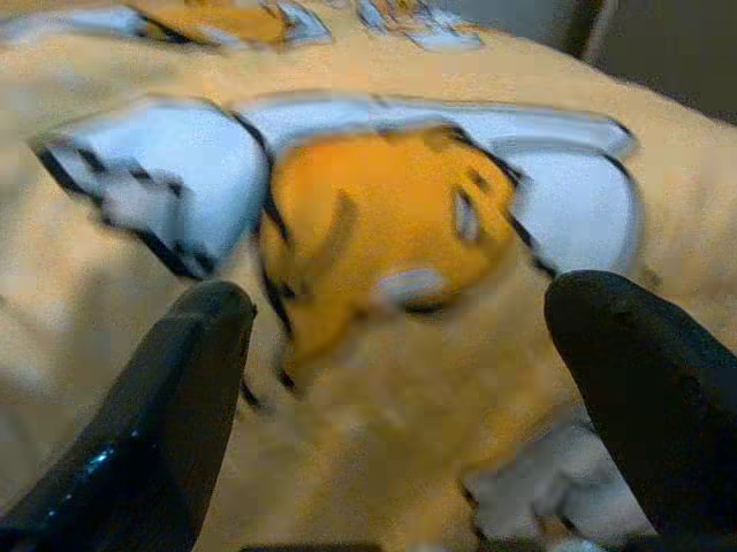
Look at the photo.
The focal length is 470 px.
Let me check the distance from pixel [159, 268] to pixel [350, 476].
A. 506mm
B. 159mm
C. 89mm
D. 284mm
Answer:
B.
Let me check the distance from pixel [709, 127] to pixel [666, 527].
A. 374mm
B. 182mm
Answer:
A.
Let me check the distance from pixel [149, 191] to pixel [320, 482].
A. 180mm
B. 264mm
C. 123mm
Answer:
A.
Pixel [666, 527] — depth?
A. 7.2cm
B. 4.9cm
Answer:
A.
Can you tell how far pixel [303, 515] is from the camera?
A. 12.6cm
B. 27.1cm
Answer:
B.
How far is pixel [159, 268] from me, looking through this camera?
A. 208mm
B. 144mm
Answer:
A.
